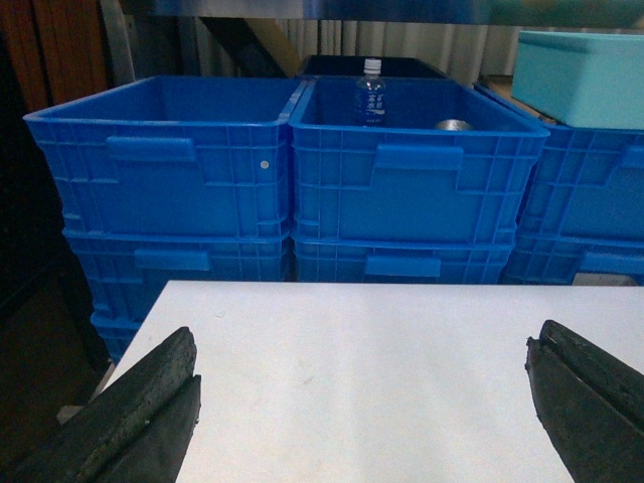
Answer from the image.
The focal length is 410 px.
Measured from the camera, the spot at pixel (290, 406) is 392 millimetres away.
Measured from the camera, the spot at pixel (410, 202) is 531 millimetres away.
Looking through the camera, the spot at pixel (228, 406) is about 390 millimetres away.
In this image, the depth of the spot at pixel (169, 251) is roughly 560 millimetres.
